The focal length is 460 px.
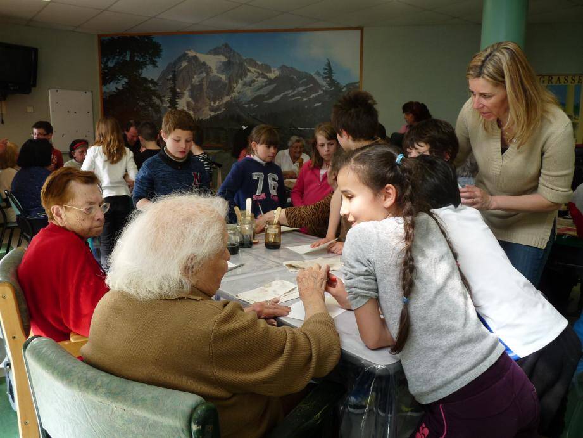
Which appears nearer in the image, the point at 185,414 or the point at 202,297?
the point at 185,414

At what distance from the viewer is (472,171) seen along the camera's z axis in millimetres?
2266

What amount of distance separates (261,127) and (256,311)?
82.2 inches

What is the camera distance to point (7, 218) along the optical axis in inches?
206

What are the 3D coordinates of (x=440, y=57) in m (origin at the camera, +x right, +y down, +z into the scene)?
(2.29, -2.47, 6.99)

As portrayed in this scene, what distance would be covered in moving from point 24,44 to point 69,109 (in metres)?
1.12

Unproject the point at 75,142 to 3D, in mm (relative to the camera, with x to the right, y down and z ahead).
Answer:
(-2911, -1033, 6156)

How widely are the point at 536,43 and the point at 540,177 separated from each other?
5925mm

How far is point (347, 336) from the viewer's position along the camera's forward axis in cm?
132

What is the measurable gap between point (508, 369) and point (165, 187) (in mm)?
2512

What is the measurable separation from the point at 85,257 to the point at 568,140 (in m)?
1.94

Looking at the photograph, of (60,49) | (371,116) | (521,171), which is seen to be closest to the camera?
(521,171)

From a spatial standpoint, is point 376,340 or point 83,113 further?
point 83,113

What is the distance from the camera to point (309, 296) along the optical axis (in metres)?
1.46

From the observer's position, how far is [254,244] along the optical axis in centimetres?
251

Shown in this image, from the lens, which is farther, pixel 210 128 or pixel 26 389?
pixel 210 128

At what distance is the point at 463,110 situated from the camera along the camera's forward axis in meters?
2.20

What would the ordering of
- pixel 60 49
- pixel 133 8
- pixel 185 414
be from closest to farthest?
pixel 185 414 → pixel 133 8 → pixel 60 49

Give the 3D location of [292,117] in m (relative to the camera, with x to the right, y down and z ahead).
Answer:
(0.01, -1.73, 7.78)

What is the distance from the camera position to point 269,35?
24.8ft

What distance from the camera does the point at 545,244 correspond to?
1.99 metres

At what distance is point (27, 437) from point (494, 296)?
1490mm

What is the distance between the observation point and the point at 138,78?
7.88 meters
